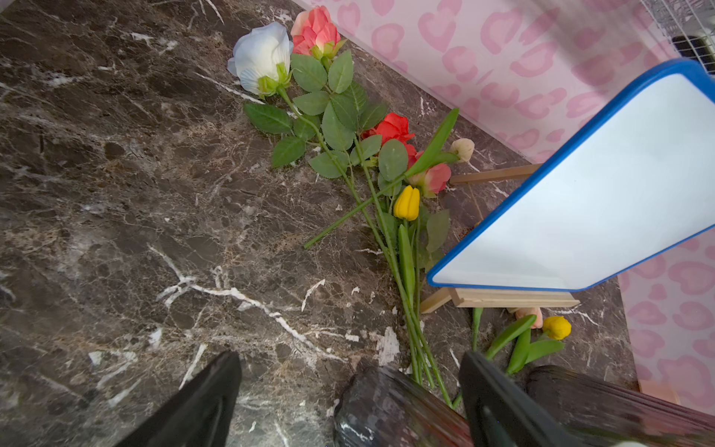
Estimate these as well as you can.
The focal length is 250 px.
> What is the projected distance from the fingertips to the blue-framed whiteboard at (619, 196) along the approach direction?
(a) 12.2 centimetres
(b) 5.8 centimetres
(a)
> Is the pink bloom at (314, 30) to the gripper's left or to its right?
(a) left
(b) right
(a)
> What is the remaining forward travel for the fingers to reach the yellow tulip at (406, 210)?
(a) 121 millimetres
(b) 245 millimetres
(b)
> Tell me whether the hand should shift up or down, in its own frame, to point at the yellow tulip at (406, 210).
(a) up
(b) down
(b)
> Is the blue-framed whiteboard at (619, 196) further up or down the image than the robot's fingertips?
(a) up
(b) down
(a)
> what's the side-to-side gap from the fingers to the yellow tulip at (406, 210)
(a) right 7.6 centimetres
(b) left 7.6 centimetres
(a)
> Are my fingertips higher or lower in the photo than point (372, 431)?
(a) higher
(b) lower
(a)
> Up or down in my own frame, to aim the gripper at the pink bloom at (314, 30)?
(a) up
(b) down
(a)
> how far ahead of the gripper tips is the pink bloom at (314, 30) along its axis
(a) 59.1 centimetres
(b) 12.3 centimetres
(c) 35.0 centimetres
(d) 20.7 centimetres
(c)
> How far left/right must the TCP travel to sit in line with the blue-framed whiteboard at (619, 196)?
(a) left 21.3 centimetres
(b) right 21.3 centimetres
(b)
